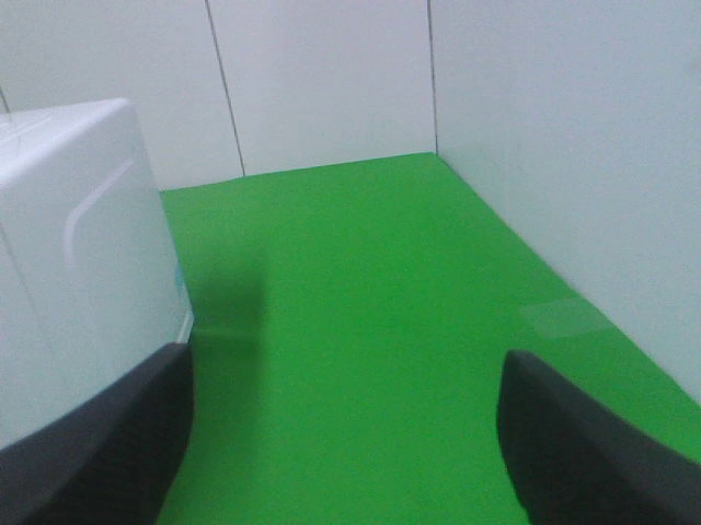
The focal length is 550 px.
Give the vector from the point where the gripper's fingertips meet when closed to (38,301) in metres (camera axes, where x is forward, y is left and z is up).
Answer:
(0.149, 0.152, 0.002)

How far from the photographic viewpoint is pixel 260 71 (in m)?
0.831

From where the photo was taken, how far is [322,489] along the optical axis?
0.379 m

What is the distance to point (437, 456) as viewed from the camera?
0.397 m

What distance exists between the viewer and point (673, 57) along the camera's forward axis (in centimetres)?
37.9

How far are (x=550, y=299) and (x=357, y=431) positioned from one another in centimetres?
25.8

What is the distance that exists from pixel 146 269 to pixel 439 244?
383mm

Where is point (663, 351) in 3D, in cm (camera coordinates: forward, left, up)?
(45.1, -25.4, -8.9)

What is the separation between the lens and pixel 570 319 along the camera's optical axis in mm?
529

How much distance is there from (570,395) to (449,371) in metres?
0.394

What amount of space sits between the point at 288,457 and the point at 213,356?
158 millimetres

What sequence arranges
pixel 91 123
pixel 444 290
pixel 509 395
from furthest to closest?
pixel 444 290
pixel 91 123
pixel 509 395

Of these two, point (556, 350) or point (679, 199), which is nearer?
point (679, 199)

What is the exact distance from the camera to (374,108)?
88.2cm

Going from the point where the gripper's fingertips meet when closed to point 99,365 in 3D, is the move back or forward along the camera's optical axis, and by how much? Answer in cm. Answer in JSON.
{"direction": "forward", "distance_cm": 20.3}

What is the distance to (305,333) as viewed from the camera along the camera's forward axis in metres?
0.550

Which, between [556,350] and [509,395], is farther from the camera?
[556,350]

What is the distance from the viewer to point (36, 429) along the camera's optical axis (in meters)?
0.269

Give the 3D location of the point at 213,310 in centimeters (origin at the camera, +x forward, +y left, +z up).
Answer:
(60.6, 15.3, -7.5)

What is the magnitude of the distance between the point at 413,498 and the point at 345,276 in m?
0.312

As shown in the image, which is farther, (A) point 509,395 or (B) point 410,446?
(B) point 410,446

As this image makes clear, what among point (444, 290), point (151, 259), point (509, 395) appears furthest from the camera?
point (444, 290)

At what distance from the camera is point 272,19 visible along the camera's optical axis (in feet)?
2.622

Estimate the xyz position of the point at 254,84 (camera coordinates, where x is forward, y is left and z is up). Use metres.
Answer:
(0.838, 0.147, 0.241)

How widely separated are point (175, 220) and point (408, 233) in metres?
0.371

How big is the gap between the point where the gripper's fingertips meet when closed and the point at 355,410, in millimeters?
341

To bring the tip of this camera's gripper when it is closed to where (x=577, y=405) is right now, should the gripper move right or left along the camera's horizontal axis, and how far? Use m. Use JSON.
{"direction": "right", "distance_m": 0.039}
